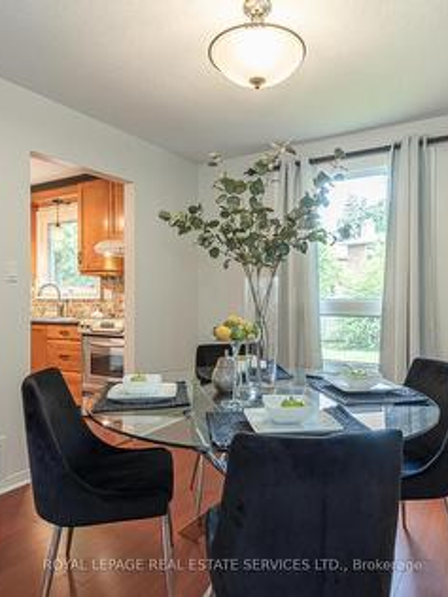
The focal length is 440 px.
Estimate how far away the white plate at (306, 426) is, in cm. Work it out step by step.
Endpoints: (247, 421), (338, 421)
Physical size ≈ 27.8 cm
Apparent size = 338 - 247 = 91 px
Depth = focal length × physical size / apparent size = 440 × 27.8 / 91 = 134.4 cm
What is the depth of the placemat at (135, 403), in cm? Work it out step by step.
Endpoints: (93, 405), (189, 400)
Physical size ≈ 37.5 cm
Apparent size = √((189 - 93)² + (405 - 400)²) = 96 px
Depth = focal length × physical size / apparent size = 440 × 37.5 / 96 = 171.9 cm
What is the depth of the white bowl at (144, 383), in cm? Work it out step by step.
Endpoints: (121, 383), (161, 383)
Physical size ≈ 16.6 cm
Apparent size = 161 - 121 = 40 px
Depth = focal length × physical size / apparent size = 440 × 16.6 / 40 = 182.6 cm
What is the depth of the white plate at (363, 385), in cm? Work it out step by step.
Endpoints: (328, 383), (402, 386)
Physical size ≈ 31.8 cm
Apparent size = √((402 - 328)² + (386 - 383)²) = 74 px
Depth = focal length × physical size / apparent size = 440 × 31.8 / 74 = 189.1 cm
